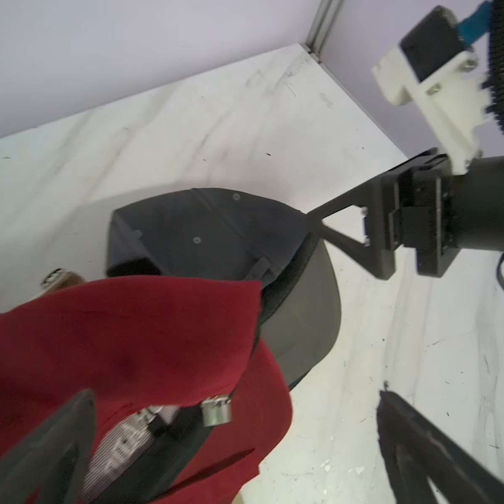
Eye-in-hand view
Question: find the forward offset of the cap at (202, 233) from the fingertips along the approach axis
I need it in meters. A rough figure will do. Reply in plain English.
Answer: Measured along the approach axis, the fingertips are short of the cap at (202, 233) by 0.23 meters.

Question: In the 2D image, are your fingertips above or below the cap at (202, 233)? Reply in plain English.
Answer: In the 2D image, the fingertips are below the cap at (202, 233).

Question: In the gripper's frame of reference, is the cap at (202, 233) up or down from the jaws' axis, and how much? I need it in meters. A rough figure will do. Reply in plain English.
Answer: The gripper's vertical error to the cap at (202, 233), expressed in its own frame, is 0.04 meters down.

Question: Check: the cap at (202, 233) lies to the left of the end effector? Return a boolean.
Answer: true

